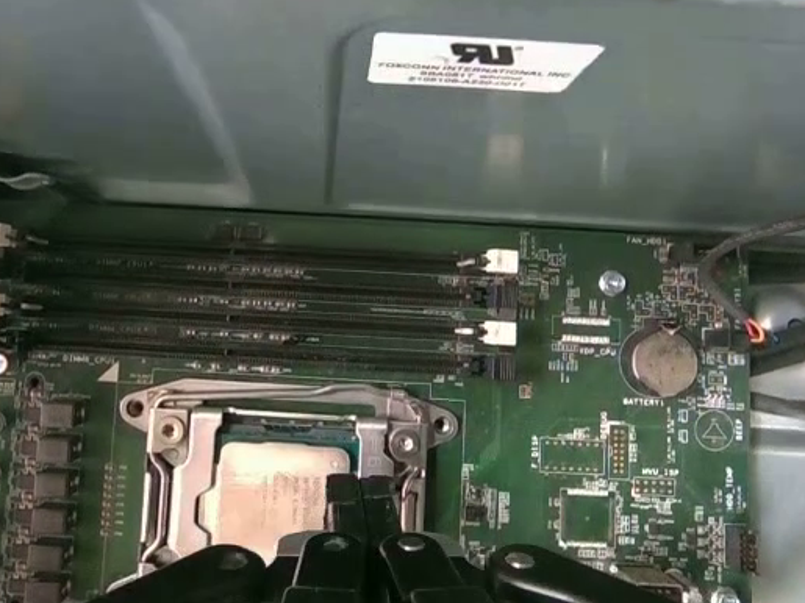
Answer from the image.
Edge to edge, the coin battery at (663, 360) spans 2.0 cm.
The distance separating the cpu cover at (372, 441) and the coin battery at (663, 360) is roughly 9.1 cm.
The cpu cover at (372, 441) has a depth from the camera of 18.2 cm.
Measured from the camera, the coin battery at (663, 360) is 18.6 cm away.
